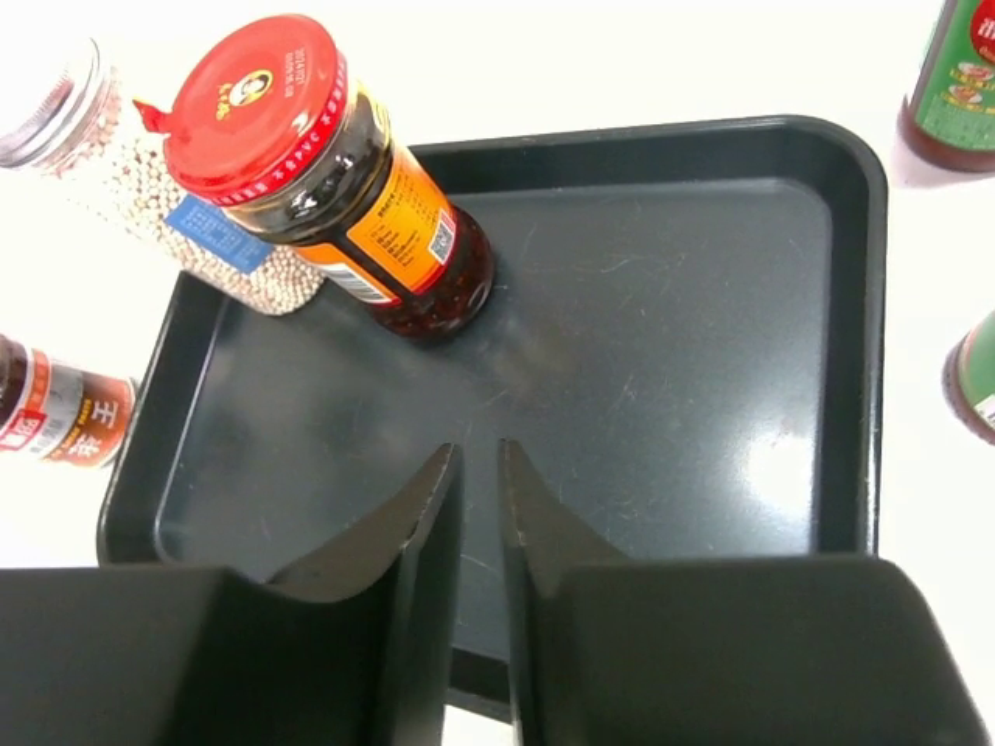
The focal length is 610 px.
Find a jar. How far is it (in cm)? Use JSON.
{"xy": [282, 140], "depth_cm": 17.3}
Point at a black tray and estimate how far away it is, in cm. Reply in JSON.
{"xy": [675, 338], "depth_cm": 25.3}
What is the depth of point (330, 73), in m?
0.17
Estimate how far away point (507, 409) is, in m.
0.27
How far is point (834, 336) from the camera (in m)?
0.23
